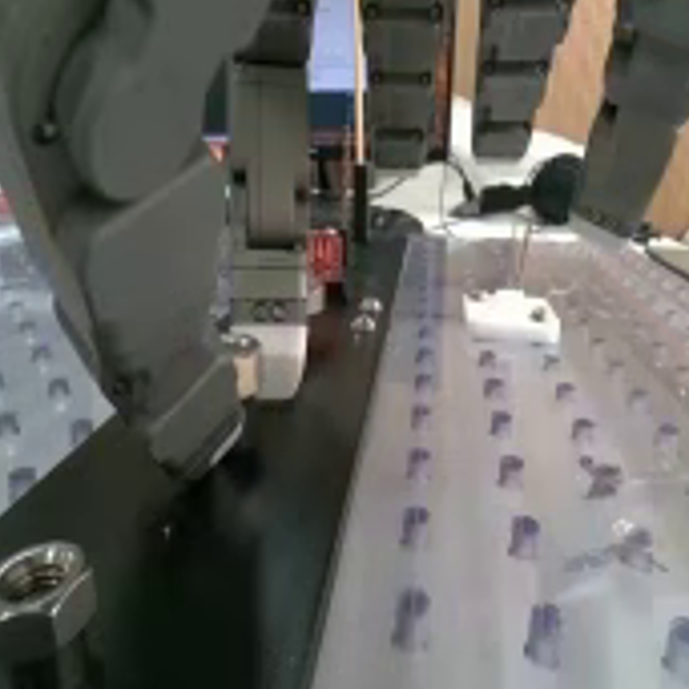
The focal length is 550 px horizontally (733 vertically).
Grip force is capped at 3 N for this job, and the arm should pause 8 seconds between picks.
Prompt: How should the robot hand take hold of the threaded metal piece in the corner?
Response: Pinch it by opposite flat sides.

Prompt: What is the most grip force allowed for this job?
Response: The grip force may be at most 3 N.

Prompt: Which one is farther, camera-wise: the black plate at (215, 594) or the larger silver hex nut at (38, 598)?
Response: black plate

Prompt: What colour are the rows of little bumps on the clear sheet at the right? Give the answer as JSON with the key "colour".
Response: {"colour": "purple"}

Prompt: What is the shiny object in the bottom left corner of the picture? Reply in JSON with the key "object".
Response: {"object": "hex nut"}

